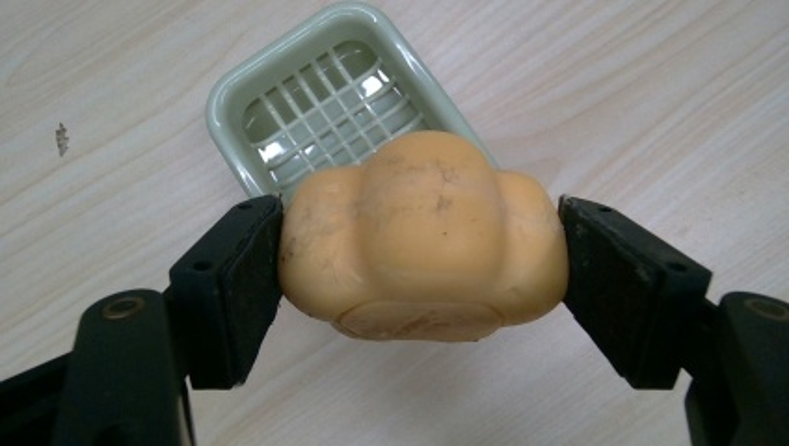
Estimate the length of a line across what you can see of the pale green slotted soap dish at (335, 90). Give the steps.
True span ≈ 8.6 cm
Edge pixels: (248, 193), (429, 73)
Span in pixels = √((429 − 248)² + (193 − 73)²) = 217 px
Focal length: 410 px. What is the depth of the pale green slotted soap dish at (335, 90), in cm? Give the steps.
Depth = focal length × true span ÷ span in pixels = 410 × 8.6 ÷ 217 = 16.2 cm
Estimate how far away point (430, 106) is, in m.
0.166
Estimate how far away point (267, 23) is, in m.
0.195
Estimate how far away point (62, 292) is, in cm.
18.5
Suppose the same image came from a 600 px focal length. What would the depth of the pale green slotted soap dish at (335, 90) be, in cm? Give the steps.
Depth = focal length × true span ÷ span in pixels = 600 × 8.6 ÷ 217 = 23.8 cm
